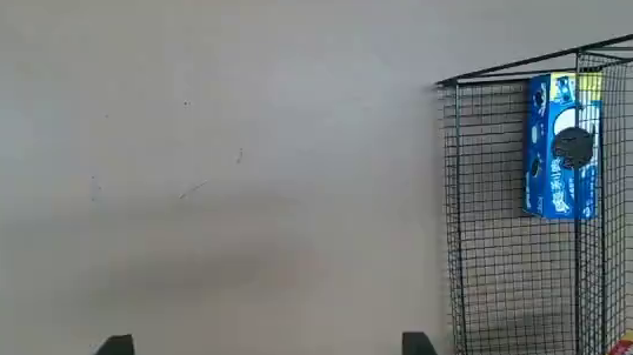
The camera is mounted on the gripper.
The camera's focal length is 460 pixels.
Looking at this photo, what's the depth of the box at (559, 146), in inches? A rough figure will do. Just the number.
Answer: 21
